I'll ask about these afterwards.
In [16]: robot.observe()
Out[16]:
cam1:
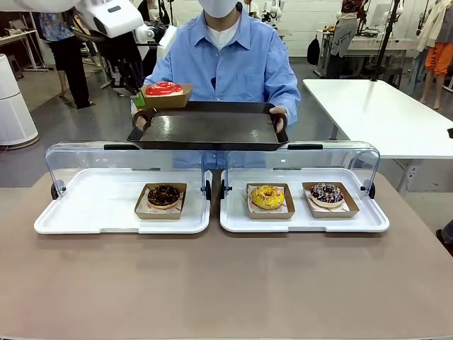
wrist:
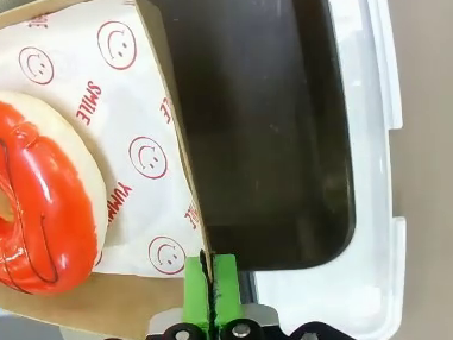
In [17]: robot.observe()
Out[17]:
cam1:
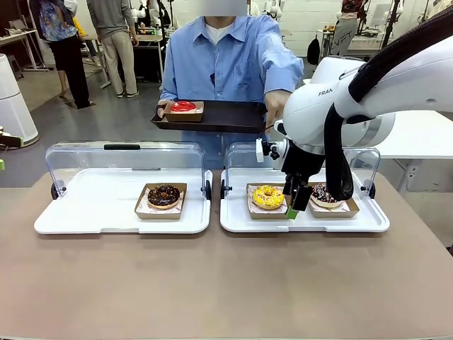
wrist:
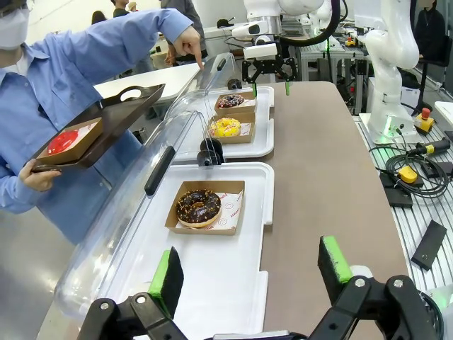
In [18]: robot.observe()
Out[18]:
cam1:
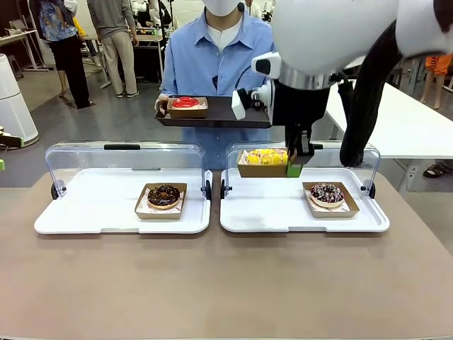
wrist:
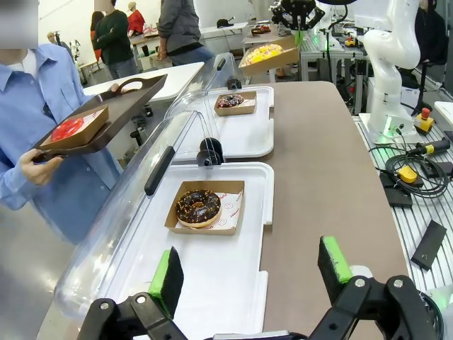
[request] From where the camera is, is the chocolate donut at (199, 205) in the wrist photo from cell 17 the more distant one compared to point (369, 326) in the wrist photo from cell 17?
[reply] yes
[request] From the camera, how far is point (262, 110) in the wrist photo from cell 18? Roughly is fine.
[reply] approx. 0.84 meters
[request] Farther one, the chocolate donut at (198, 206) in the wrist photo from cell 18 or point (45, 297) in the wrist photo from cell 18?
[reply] point (45, 297) in the wrist photo from cell 18
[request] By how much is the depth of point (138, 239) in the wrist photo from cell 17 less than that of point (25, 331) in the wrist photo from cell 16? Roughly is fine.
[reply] 1.62 meters
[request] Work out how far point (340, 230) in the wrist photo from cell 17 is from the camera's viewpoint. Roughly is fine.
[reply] approx. 0.44 meters
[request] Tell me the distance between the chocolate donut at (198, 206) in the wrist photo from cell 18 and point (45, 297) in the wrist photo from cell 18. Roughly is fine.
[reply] approx. 1.67 meters
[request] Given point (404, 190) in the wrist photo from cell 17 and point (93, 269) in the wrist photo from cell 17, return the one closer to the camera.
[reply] point (93, 269) in the wrist photo from cell 17
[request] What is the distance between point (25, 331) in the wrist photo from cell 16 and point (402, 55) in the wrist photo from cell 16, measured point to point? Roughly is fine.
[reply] approx. 2.37 meters
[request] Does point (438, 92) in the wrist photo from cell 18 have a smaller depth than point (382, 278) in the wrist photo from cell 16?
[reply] no
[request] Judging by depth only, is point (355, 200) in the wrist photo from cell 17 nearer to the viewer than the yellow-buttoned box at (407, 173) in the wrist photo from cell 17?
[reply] yes
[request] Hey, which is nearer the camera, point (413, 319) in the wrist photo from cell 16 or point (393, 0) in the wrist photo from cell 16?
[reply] point (393, 0) in the wrist photo from cell 16
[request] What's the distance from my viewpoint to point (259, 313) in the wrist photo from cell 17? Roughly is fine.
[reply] approx. 0.33 meters
